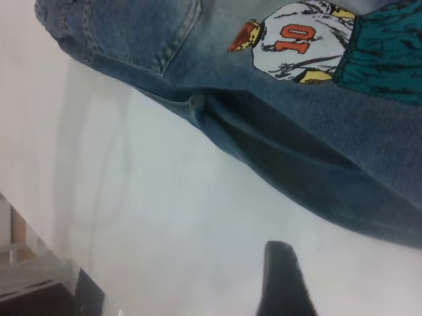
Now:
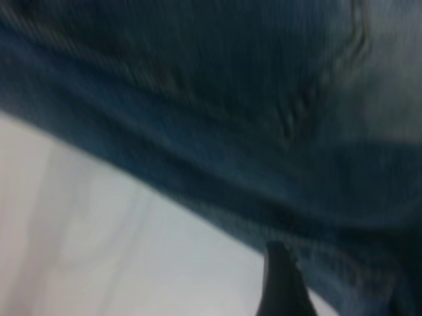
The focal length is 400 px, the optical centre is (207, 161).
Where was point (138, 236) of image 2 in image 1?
[120, 155]
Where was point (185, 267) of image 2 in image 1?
[147, 166]
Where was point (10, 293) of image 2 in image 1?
[57, 222]
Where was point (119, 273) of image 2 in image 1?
[114, 183]
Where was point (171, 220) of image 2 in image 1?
[135, 139]
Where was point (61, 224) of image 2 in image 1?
[77, 163]
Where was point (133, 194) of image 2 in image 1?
[112, 129]
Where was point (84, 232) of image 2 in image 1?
[91, 164]
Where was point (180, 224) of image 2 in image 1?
[140, 140]
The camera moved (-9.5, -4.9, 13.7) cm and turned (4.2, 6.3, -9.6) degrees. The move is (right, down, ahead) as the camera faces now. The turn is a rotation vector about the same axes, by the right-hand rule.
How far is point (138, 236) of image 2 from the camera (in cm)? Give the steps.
Match in image 1: (120, 155)
Lens distortion: small
Corrected for the turn = (120, 155) rotated by (-4.2, -6.3, 9.6) degrees = (73, 166)
Disparity in y = 166 - 236 = -70 px
Pixels from centre = 166 - 161 = 5 px
Depth = (focal length × move down - pixels from centre × move ahead) / disparity = (400 × (-4.9) - 5 × 13.7) / (-70) = (-1960 - 68.5) / (-70) = -2028.5 / (-70) = 29.0 cm
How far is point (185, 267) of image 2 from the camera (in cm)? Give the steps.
Match in image 1: (147, 166)
Lens distortion: small
Corrected for the turn = (147, 166) rotated by (-4.2, -6.3, 9.6) degrees = (99, 182)
Disparity in x = 99 - 185 = -86 px
Pixels from centre = 99 - 207 = -108 px
Depth = (focal length × move right - pixels from centre × move ahead) / disparity = (400 × (-9.5) - (-108) × 13.7) / (-86) = (-3800 - (-1479.6)) / (-86) = -2320.4 / (-86) = 27.0 cm
